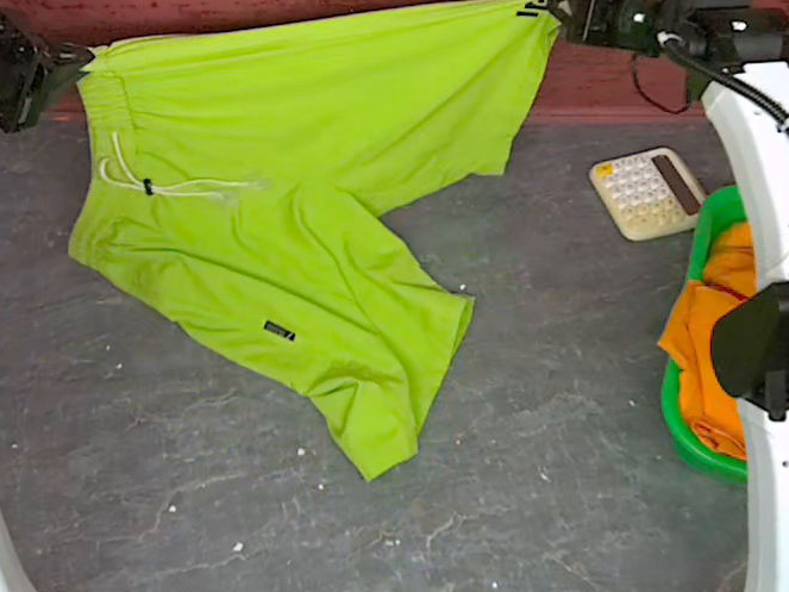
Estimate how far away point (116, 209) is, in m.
1.035
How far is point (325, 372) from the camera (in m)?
0.974
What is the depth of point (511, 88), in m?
1.019
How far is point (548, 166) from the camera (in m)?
1.208
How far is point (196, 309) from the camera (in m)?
1.029
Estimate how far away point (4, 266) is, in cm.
107.5
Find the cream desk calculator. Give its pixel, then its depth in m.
(649, 194), 1.139 m
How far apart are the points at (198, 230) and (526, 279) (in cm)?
41.4
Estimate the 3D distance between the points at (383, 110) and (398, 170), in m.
0.098
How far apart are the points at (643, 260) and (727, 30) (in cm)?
46.7
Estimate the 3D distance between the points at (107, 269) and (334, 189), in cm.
29.2
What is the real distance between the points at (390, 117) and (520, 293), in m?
0.276
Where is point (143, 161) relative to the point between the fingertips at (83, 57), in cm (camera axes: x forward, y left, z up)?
13.1, -2.9, -9.9
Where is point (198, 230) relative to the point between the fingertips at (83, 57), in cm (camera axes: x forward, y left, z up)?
17.5, -8.5, -18.0
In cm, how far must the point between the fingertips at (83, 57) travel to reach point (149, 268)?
28.0
